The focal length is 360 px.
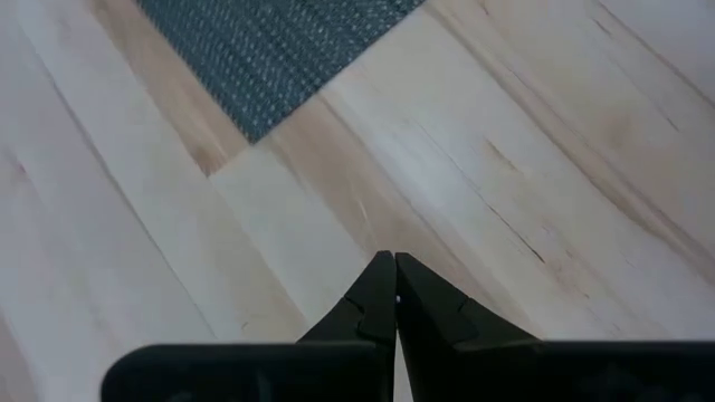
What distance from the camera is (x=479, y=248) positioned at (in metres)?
0.18

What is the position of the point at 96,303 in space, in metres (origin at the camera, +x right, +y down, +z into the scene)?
(-0.144, 0.055, 0.197)

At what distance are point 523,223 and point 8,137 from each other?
1.000 ft

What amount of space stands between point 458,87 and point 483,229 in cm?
7.7

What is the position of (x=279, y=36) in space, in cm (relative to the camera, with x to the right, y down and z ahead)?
(-4.6, -9.9, 21.2)

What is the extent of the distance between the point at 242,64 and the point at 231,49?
0.041ft

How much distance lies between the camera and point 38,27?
9.15 inches

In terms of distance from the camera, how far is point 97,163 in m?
0.21

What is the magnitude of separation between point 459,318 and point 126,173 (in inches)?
8.37

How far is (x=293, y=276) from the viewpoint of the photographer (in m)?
0.19

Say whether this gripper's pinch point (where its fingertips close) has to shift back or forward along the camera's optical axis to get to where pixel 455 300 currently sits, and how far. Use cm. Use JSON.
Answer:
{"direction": "back", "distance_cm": 3.7}

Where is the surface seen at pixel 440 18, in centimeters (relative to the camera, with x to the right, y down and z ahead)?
(4.6, -10.5, 20.3)

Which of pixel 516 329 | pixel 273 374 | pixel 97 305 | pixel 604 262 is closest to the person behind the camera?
pixel 273 374

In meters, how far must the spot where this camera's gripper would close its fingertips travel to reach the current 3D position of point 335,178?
0.09

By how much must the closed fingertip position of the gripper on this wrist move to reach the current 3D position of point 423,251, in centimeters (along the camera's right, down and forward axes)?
(2.3, 0.6, 7.4)

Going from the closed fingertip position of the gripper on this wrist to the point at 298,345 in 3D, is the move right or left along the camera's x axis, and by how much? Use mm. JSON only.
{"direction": "left", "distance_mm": 16}

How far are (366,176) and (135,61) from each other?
0.16m

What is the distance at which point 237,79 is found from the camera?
210mm

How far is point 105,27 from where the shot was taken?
0.23 meters

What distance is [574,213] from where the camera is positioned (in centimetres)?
17.8

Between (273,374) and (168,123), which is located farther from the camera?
(168,123)

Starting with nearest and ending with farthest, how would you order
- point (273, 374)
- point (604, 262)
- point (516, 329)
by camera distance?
1. point (273, 374)
2. point (516, 329)
3. point (604, 262)

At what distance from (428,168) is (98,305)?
0.19 meters

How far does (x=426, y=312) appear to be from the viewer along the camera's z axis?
0.229 feet

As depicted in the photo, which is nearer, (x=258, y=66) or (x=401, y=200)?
(x=401, y=200)

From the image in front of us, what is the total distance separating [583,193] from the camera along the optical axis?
179 millimetres

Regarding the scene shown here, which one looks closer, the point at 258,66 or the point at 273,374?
the point at 273,374
